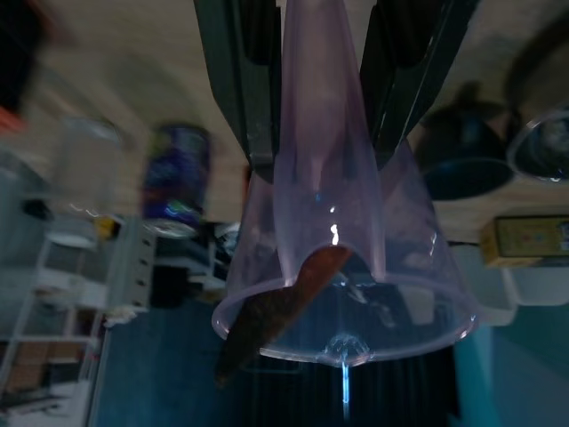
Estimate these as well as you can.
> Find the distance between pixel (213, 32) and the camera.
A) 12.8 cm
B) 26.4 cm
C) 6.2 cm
C
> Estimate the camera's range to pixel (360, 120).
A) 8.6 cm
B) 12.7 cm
A
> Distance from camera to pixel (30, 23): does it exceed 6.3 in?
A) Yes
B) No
A
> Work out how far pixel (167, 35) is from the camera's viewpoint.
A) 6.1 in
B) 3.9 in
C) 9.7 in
C
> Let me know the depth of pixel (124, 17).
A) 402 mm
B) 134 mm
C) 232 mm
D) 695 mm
C
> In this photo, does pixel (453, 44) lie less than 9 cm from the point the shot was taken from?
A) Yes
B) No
A
